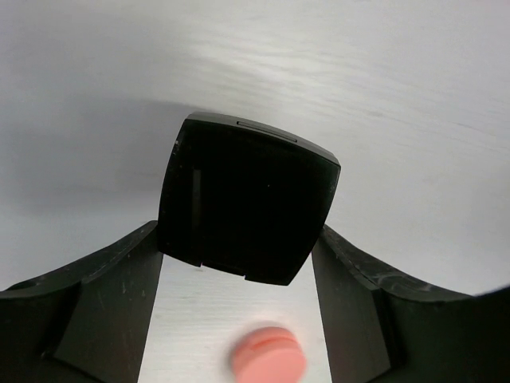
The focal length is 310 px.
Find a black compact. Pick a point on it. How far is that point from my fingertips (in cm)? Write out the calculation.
Where the fingertips would meet: pixel (237, 229), depth: about 14.9 cm
Black compact: pixel (248, 209), depth: about 12.5 cm
Forward = object depth - fingertip depth = 12.5 - 14.9 = -2.4 cm
Right of the fingertips: about 0.5 cm
Down from the fingertips: about -1.1 cm
Straight-line distance = sqrt(forward^2 + right^2 + down^2) = sqrt((-2.4)^2 + 0.5^2 + (-1.1)^2) = 2.7 cm
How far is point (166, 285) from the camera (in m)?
0.197
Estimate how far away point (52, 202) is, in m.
0.162
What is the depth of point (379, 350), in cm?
7.0
